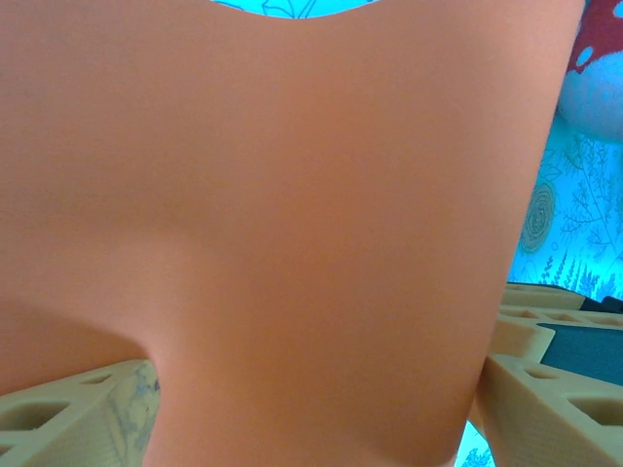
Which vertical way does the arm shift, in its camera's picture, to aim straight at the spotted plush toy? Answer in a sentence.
From the wrist cam's viewpoint, getting the tool on the spotted plush toy means going up.
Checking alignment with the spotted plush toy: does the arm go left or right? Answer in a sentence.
With respect to the fingers, the spotted plush toy is located on the right.
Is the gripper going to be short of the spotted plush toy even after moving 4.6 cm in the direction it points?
yes
